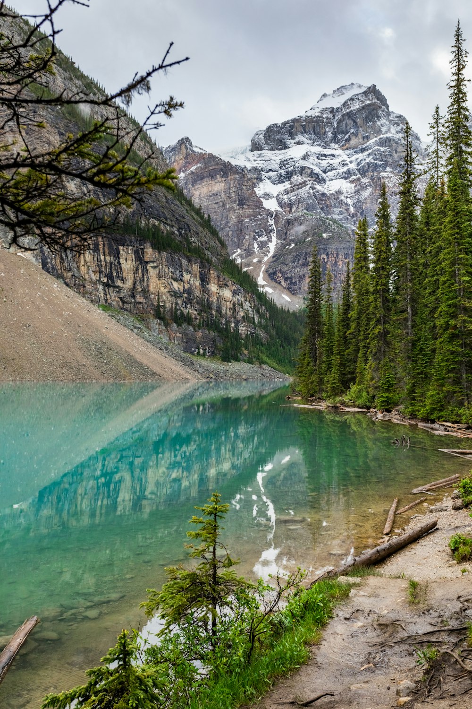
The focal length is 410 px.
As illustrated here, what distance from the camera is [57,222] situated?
142 inches

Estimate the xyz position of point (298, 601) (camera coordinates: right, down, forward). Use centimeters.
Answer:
(92, 361, 600)

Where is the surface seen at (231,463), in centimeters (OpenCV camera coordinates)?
(-24, 522, 1958)

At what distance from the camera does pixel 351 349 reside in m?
46.1

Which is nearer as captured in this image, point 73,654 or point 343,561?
point 73,654

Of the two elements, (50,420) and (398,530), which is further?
(50,420)

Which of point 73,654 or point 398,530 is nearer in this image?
point 73,654

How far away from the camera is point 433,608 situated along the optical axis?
5.55 m

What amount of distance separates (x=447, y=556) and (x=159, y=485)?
10236 millimetres

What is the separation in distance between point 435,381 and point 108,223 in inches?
1143

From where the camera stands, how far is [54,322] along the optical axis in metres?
68.2

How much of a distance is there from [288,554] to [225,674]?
539 centimetres

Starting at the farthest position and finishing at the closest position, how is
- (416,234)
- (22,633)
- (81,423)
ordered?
1. (416,234)
2. (81,423)
3. (22,633)

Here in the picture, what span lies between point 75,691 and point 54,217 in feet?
13.9

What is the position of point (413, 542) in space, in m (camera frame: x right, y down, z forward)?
(4.12, 4.37, 9.52)

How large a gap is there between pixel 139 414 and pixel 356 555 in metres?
27.6

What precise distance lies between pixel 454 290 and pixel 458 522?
68.4ft

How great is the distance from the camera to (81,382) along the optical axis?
63.3 m

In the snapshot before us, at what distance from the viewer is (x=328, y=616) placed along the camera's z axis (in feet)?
18.9

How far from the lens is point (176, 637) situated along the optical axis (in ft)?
16.1

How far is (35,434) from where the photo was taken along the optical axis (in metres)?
23.2

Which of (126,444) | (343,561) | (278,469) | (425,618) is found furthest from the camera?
(126,444)

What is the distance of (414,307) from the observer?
35.1 meters
